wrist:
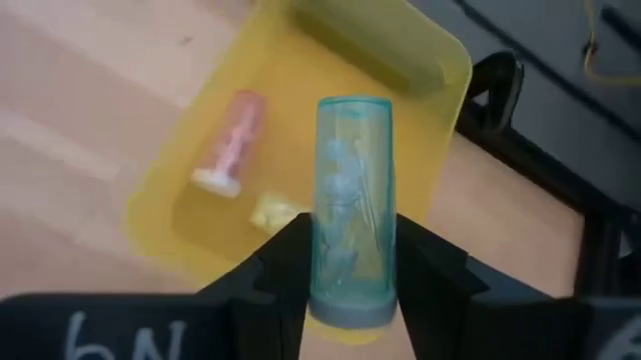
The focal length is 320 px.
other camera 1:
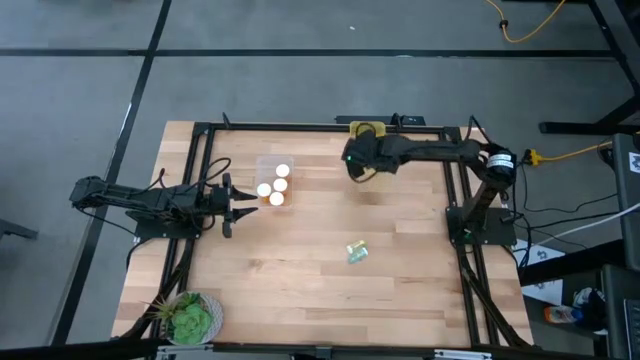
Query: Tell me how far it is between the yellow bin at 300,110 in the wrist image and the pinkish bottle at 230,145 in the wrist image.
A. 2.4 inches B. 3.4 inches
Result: A
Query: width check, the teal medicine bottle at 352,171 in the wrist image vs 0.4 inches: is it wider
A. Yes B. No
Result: A
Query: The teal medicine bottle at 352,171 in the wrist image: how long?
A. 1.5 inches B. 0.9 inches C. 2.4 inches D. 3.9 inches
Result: C
